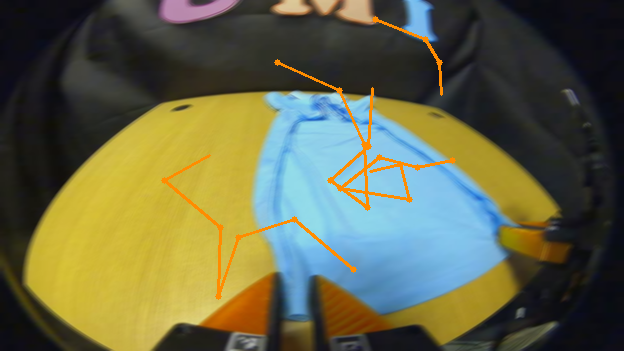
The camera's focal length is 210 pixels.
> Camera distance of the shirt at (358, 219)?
It's roughly 7.7 inches from the lens.
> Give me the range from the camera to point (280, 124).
It's roughly 13.8 inches from the lens.
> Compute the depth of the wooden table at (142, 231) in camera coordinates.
Approximately 5.9 inches.
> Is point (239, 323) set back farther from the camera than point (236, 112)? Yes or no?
no
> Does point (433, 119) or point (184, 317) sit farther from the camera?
Point (433, 119), I'd say.
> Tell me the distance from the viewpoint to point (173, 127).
Depth: 14.3 inches.
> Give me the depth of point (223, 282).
Depth: 5.1 inches.
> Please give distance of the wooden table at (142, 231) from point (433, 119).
It comes to 29.8 inches.
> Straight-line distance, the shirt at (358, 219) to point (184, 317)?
Close to 7.1 inches.
